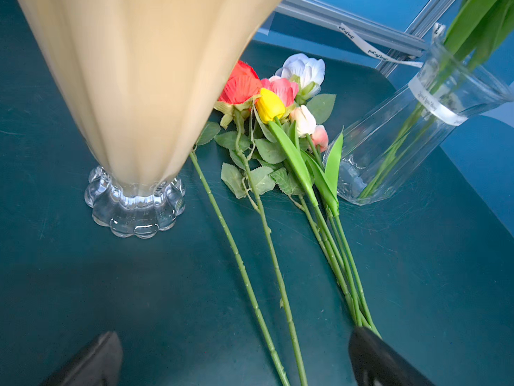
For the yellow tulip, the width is 1.3 in.
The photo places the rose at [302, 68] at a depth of 14.9 in.
